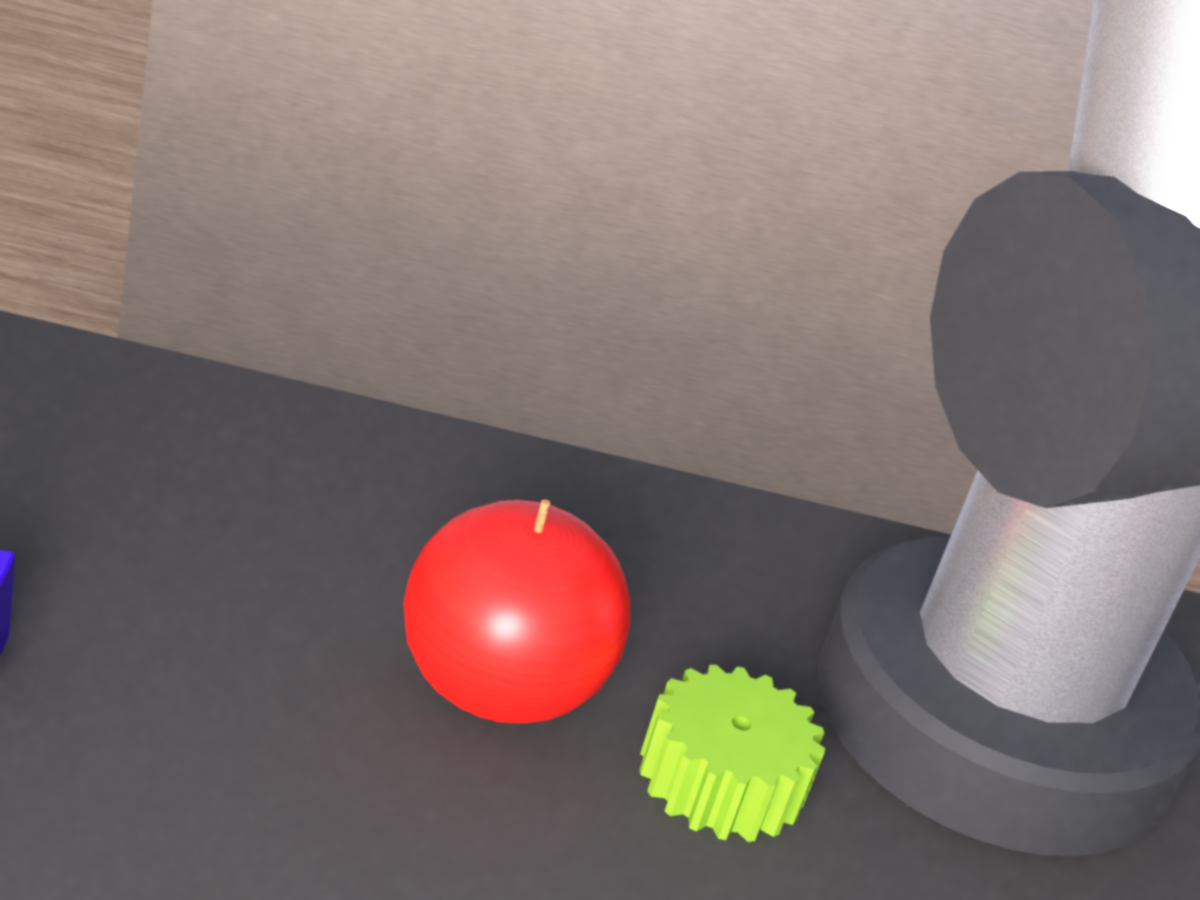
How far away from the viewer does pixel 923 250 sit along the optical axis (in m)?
1.750

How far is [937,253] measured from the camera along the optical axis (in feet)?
5.743

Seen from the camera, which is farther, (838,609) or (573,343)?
(573,343)

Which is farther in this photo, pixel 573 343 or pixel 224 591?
pixel 573 343

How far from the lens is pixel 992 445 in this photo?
56.9 centimetres

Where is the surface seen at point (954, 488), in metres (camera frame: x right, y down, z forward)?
(0.333, 0.036, 1.884)

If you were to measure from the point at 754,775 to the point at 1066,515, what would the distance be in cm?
11.6

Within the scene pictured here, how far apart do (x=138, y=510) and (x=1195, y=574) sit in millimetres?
1562

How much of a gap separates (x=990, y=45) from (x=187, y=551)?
1.158m

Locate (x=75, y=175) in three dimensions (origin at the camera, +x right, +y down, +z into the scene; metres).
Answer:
(-0.566, -0.296, 2.166)

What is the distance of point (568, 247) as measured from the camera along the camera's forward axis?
5.831 ft

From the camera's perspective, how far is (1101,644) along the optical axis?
0.594 metres

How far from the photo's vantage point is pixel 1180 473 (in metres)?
0.543

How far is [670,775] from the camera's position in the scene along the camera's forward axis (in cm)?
59.1

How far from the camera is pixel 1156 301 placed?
511 mm

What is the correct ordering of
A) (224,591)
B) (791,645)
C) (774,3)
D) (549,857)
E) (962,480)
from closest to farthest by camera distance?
(549,857) → (224,591) → (791,645) → (774,3) → (962,480)

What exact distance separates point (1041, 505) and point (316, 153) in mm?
1280
